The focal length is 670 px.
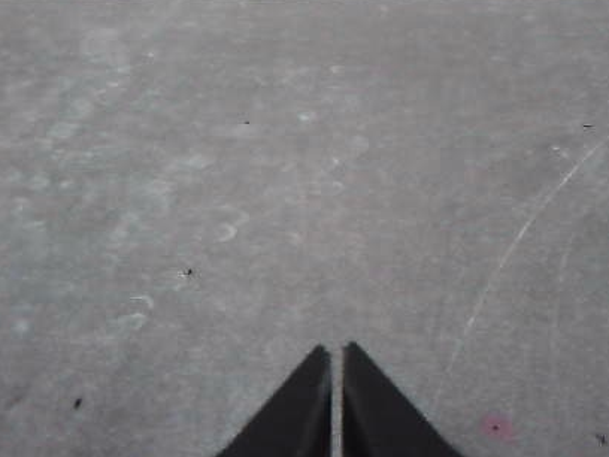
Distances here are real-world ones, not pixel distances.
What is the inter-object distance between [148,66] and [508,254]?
13.39 inches

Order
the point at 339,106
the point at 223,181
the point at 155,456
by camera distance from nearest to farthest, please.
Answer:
the point at 155,456 → the point at 223,181 → the point at 339,106

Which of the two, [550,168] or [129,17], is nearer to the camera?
[550,168]

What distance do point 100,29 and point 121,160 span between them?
9.89 inches

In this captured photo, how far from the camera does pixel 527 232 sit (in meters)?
0.350

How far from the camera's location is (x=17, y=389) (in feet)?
0.908

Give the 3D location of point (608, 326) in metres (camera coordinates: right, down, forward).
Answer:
(0.133, 0.043, 0.293)

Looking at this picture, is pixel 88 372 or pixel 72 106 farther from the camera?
pixel 72 106

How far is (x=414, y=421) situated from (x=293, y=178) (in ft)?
1.031

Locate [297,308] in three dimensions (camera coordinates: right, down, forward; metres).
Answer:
(-0.003, 0.036, 0.309)

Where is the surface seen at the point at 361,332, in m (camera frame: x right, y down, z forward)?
(0.025, 0.046, 0.296)

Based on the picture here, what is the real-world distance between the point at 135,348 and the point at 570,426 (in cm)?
17.7

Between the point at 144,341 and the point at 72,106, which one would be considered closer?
the point at 144,341

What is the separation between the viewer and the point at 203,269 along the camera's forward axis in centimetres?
33.4

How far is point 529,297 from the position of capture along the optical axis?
0.309m

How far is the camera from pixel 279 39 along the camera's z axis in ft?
1.929

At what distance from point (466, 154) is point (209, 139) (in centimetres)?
16.6

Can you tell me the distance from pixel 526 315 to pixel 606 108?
0.234 m

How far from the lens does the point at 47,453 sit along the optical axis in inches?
9.89

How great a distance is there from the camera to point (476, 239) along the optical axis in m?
0.347

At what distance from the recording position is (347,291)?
0.317 meters

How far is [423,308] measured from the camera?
0.306m

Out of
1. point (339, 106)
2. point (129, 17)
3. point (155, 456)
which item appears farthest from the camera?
point (129, 17)
